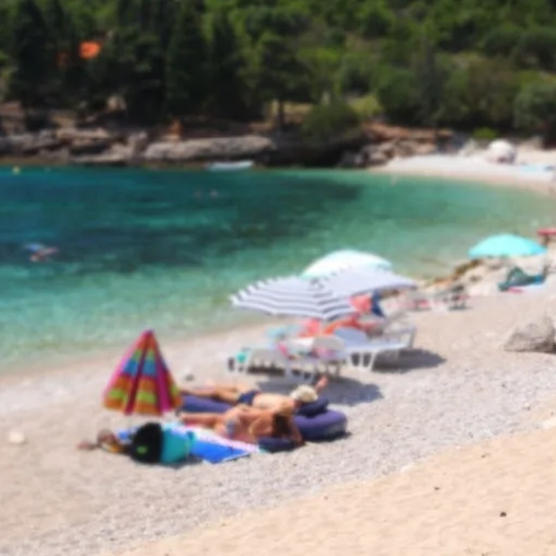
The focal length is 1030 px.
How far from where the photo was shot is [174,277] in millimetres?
23418

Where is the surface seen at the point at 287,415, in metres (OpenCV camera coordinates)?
(0.10, 1.37, 10.78)

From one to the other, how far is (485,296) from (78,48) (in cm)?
5515

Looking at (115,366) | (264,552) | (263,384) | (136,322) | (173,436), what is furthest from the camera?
(136,322)

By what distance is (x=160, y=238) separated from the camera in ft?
100

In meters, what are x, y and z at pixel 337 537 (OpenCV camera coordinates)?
(0.41, 1.74, 7.27)

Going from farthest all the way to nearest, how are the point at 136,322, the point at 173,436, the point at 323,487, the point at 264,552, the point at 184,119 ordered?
1. the point at 184,119
2. the point at 136,322
3. the point at 173,436
4. the point at 323,487
5. the point at 264,552

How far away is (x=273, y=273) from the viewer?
77.0 ft

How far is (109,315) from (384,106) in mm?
42961

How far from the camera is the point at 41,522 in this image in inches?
359

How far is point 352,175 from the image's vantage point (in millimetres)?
53003

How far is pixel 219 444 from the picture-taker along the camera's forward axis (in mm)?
10691

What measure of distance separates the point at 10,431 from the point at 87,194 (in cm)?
3481

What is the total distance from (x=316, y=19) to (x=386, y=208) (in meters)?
40.4

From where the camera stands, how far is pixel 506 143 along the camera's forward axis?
50.7 meters

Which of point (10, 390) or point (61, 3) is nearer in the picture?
point (10, 390)

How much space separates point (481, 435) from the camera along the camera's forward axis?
9564 millimetres

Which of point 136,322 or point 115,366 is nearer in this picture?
point 115,366

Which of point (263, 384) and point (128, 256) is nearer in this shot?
point (263, 384)

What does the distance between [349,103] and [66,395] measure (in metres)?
50.4

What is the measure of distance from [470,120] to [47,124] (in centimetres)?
2884

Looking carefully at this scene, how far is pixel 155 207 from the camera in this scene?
40.2 meters

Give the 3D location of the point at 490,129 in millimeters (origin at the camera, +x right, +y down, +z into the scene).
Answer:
(11585, -8051, 55001)
